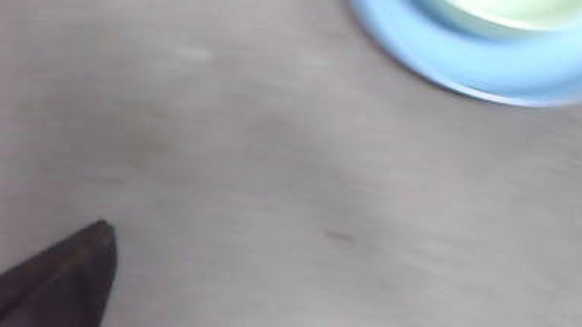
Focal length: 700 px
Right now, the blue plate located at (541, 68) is 0.31 meters from the gripper tips.
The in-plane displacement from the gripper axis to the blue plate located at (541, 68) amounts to 0.10 meters to the right and 0.07 meters down.
